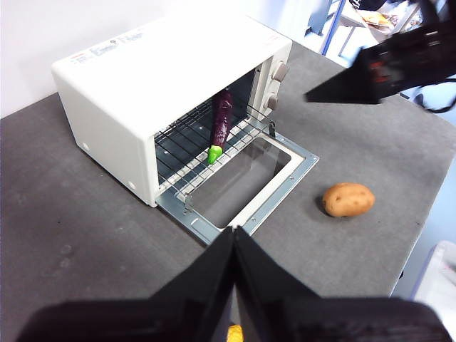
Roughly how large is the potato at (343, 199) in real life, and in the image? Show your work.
Actual size: about 9.2 cm
Opposite edges: (323, 199), (375, 199)
Size in pixels = 375 - 323 = 52 px
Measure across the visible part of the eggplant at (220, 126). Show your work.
Actual size: about 3.2 cm
Opposite edges: (212, 126), (230, 127)
Size in pixels = sqrt((230 - 212)^2 + (127 - 126)^2) = 18 px
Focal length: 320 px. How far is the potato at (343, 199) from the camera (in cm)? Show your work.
Depth = focal length * actual size / size in pixels = 320 * 9.2 / 52 = 56.6 cm
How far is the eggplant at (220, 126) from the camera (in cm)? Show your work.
Depth = focal length * actual size / size in pixels = 320 * 3.2 / 18 = 56.9 cm
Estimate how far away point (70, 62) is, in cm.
47.8
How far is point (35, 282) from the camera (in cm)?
48.0
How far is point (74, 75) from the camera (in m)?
0.463
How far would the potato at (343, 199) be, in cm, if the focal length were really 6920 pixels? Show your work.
Depth = focal length * actual size / size in pixels = 6920 * 9.2 / 52 = 1224.3 cm
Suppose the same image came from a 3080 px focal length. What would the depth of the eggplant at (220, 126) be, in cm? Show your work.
Depth = focal length * actual size / size in pixels = 3080 * 3.2 / 18 = 547.6 cm
